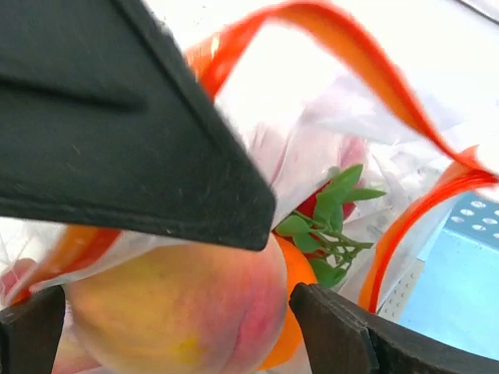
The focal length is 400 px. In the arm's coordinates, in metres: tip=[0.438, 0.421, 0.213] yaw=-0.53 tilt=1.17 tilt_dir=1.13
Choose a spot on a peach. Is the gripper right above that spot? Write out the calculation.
Peach: at (187, 316)
Going straight down, the gripper lands at: (181, 290)
Gap right in the picture: about 0.004 m
Gap up in the picture: about -0.011 m
Picture right, in the arm's axes = (cos(yaw), sin(yaw)) = (cos(-0.53), sin(-0.53)) = (0.863, -0.506)
Picture up, in the arm's axes = (-sin(yaw), cos(yaw)) = (0.506, 0.863)
Move = gap right * picture right + gap up * picture up = 0.004 * (0.863, -0.506) + (-0.011) * (0.506, 0.863) = (-0.002, -0.012) m
Target = tip + move = (0.438, 0.421) + (-0.002, -0.012) = (0.436, 0.409) m
Distance to move = sqrt((-0.002)^2 + (-0.012)^2) = 0.012 m
Lined up (within 0.02 m)? 0.012 < 0.02, so yes
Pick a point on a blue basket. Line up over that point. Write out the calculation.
Blue basket: at (461, 305)
Going straight down, the gripper lands at: (181, 290)
Gap right in the picture: about 0.169 m
Gap up in the picture: about 0.008 m (as if seen from straight overhead; perspective puts the point's pixel below the landing spot)
Picture right, in the arm's axes = (cos(yaw), sin(yaw)) = (cos(-0.53), sin(-0.53)) = (0.863, -0.506)
Picture up, in the arm's axes = (-sin(yaw), cos(yaw)) = (0.506, 0.863)
Move = gap right * picture right + gap up * picture up = 0.169 * (0.863, -0.506) + 0.008 * (0.506, 0.863) = (0.150, -0.079) m
Target = tip + move = (0.438, 0.421) + (0.150, -0.079) = (0.588, 0.342) m
Distance to move = sqrt(0.150^2 + (-0.079)^2) = 0.170 m
Already lined up (within 0.02 m)? 0.170 >= 0.02, so no
